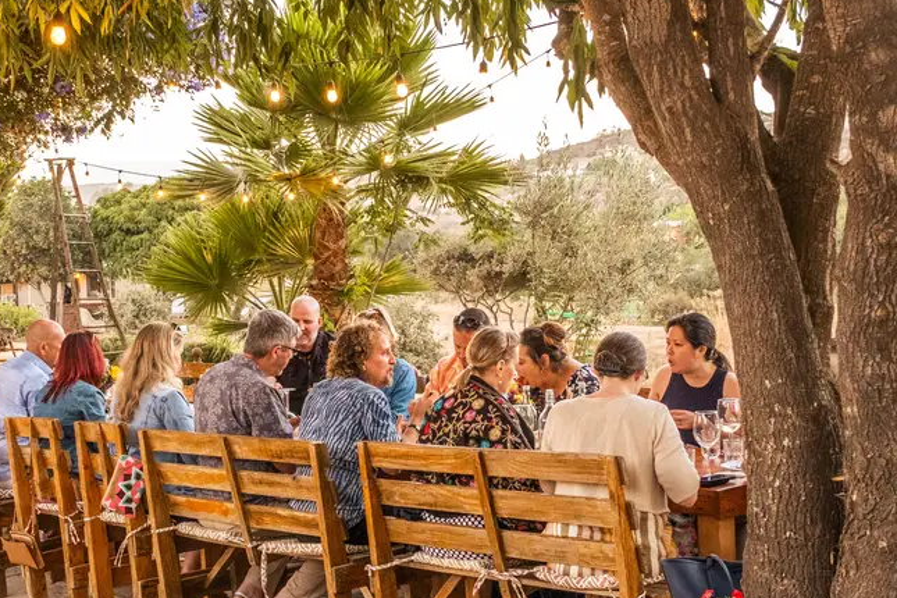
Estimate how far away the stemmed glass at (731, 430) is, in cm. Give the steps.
Edges: (729, 398), (734, 470)
Actual span ≈ 26.0 cm
Span in the image = √((734 − 729)² + (470 − 398)²) = 72 px
Focal length ≈ 1210 px
Depth = focal length × actual span / span in the image = 1210 × 26.0 / 72 = 436.9 cm
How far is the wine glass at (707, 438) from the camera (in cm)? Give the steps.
Edges: (706, 411), (708, 474)
Actual span ≈ 21.6 cm
Span in the image = √((708 − 706)² + (474 − 411)²) = 63 px
Depth = focal length × actual span / span in the image = 1210 × 21.6 / 63 = 414.9 cm
